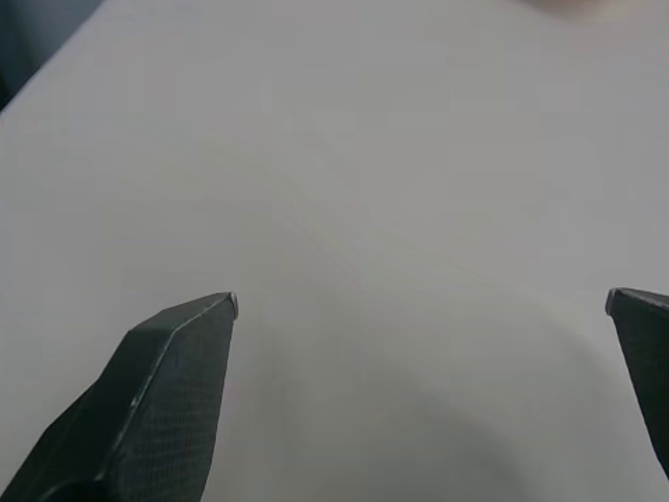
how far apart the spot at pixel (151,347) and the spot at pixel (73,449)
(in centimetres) The distance is about 1.6 centimeters.
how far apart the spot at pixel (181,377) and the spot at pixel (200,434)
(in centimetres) The distance is about 1.1 centimeters.
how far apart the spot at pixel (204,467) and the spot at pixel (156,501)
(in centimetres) The distance is about 1.6 centimeters.
